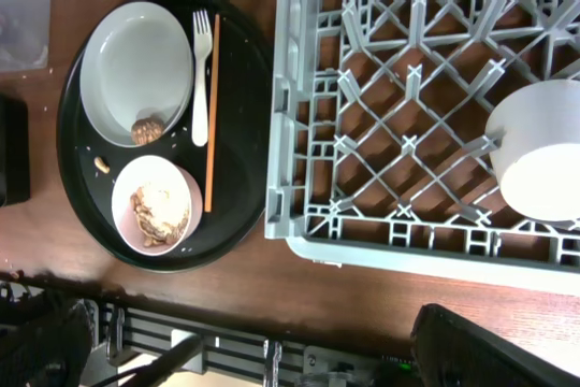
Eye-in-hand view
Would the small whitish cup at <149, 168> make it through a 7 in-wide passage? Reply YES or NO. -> YES
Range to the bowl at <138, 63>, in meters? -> Maybe 0.477 m.
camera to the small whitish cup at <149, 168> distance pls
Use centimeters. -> I'd say 44.0 cm.
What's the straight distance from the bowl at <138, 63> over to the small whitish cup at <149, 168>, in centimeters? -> roughly 15.3 cm
